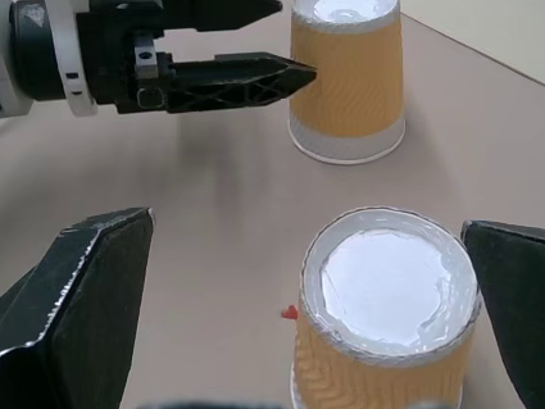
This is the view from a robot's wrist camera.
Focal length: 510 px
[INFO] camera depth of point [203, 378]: 22 centimeters
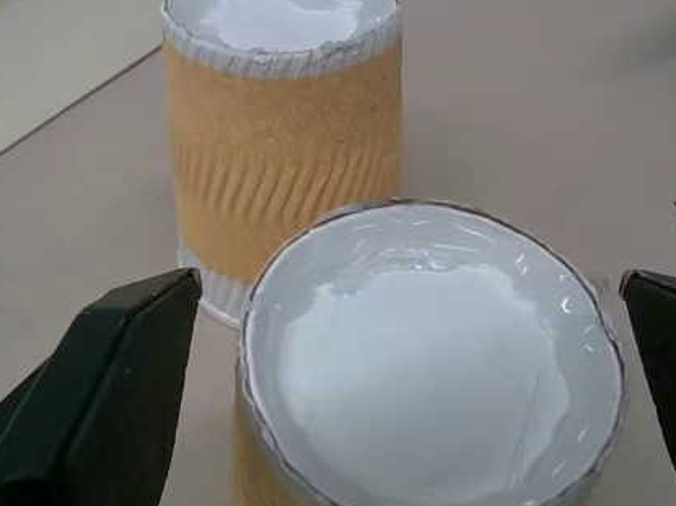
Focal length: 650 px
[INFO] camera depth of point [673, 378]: 9 centimeters
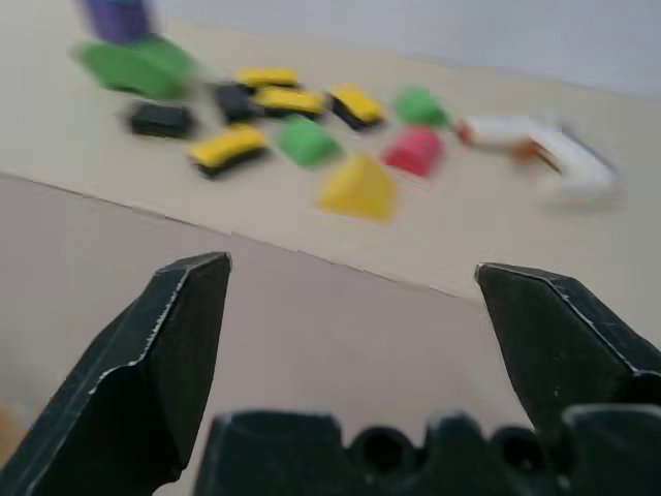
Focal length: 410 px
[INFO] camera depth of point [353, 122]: 43 centimeters
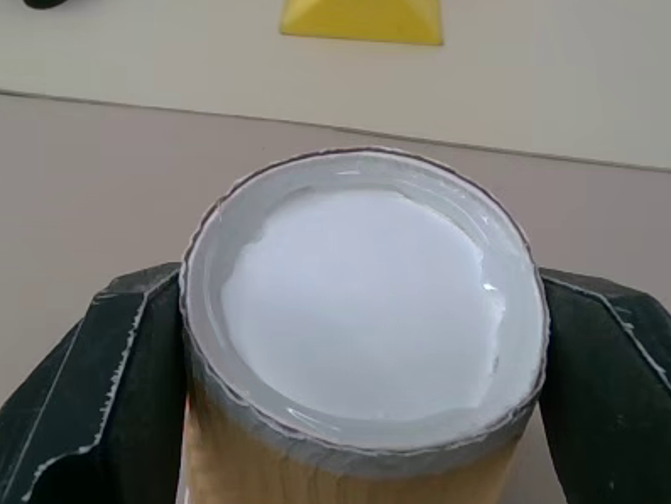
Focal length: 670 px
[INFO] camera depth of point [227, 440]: 8 centimeters
